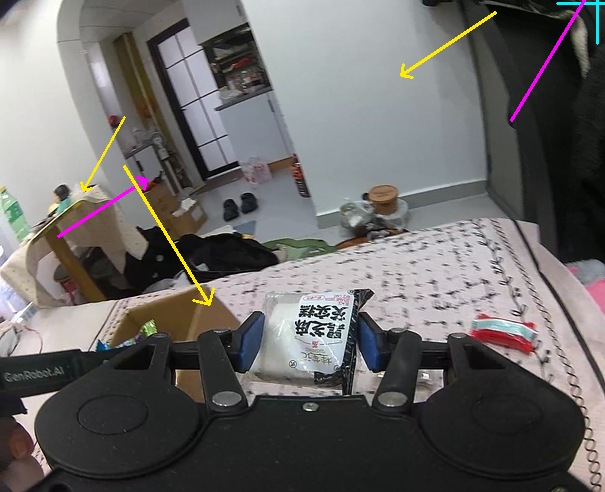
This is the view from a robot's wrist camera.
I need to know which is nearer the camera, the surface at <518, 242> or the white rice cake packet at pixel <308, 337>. Looking at the surface at <518, 242> and the white rice cake packet at pixel <308, 337>, what sits nearer the lens is the white rice cake packet at pixel <308, 337>.
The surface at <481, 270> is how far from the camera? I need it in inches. The camera depth at the surface at <481, 270> is 11.8 inches.
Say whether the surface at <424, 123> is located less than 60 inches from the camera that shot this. Yes
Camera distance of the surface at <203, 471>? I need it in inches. The surface at <203, 471> lies at roughly 1.4 inches from the camera.
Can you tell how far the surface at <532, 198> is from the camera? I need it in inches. The depth of the surface at <532, 198> is 12.1 inches.
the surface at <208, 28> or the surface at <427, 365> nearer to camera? Of the surface at <208, 28> and the surface at <427, 365>, the shallower in depth is the surface at <427, 365>.
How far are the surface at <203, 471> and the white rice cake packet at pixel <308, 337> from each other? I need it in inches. A string stretched from the surface at <203, 471> to the white rice cake packet at pixel <308, 337> would measure 3.4 inches.
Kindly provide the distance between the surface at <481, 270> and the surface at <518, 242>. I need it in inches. The real-world distance between the surface at <481, 270> and the surface at <518, 242> is approximately 3.1 inches.
